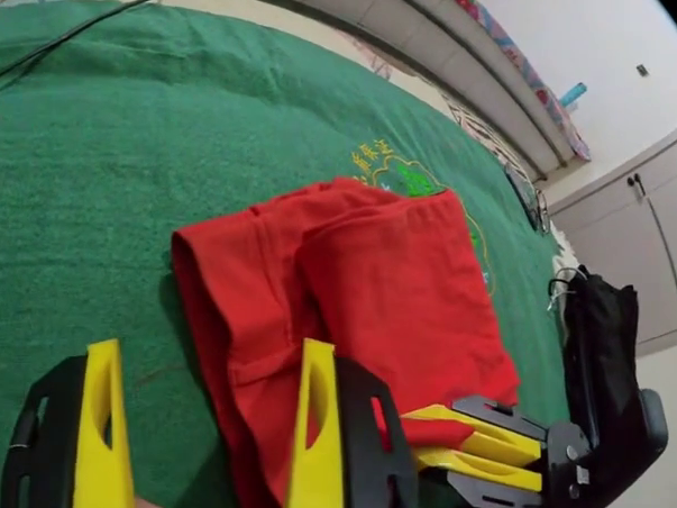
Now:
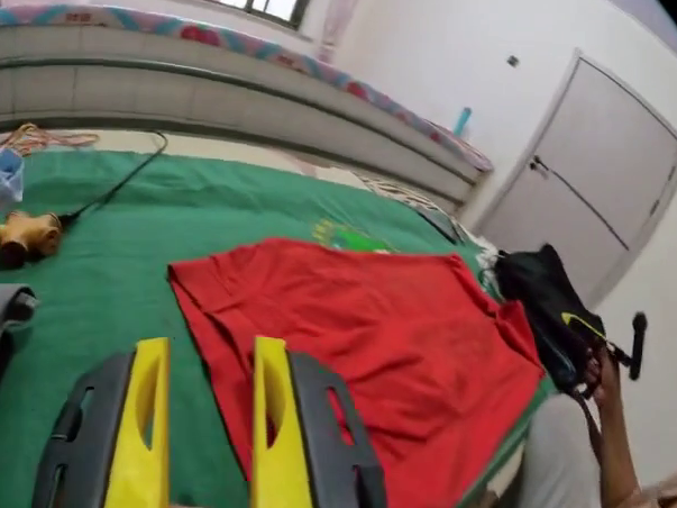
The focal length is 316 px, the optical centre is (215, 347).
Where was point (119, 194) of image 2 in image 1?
[50, 60]
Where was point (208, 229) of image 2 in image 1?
[166, 121]
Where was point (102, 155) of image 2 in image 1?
[61, 5]
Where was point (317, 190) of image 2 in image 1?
[384, 98]
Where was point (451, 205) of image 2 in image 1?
[535, 175]
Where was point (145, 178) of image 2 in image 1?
[102, 34]
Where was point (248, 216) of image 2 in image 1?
[254, 107]
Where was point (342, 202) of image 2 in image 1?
[416, 125]
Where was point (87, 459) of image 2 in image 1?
on the gripper
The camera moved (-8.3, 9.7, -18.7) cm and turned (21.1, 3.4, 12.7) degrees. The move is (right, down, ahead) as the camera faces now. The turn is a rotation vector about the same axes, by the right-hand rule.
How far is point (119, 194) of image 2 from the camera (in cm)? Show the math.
Match in image 1: (50, 60)
Lens distortion: too large to triangulate
Estimated depth ~ 48.5 cm
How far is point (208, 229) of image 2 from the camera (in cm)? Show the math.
Match in image 1: (166, 121)
Lens distortion: too large to triangulate
Estimated depth ~ 48.3 cm
